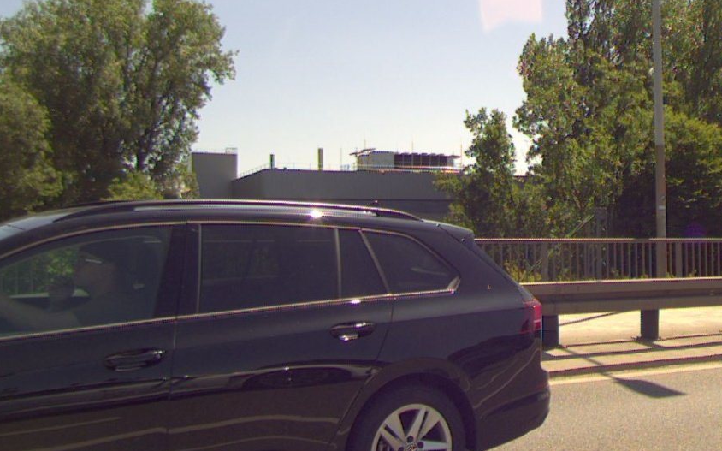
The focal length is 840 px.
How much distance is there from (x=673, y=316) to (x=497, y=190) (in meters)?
33.7

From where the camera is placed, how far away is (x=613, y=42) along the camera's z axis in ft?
216

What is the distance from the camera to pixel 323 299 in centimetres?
387

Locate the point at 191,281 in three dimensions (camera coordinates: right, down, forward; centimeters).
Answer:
(-79, 25, 419)

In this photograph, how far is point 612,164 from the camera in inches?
1770

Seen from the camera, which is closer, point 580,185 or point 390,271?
point 390,271

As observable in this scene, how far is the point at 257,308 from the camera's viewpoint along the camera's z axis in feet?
12.5

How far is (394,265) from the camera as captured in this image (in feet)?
13.4

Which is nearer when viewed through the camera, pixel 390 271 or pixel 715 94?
pixel 390 271

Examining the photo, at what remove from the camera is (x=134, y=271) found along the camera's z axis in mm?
4218

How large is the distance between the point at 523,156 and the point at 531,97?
3527 millimetres

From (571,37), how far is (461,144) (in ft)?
103

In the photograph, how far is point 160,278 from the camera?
164 inches

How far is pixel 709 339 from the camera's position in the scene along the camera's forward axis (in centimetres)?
852

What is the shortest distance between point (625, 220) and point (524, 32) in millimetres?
29936

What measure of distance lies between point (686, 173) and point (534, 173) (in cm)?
1036

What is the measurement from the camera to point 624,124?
42738 mm

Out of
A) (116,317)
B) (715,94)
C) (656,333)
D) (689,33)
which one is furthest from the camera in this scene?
(715,94)

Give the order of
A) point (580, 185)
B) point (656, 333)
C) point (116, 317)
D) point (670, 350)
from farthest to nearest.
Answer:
1. point (580, 185)
2. point (656, 333)
3. point (670, 350)
4. point (116, 317)

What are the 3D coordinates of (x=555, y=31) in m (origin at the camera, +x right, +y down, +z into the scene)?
(16.86, -16.13, 70.79)

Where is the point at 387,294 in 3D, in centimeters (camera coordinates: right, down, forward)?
(14, 32, 407)

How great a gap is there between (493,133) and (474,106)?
2137 millimetres
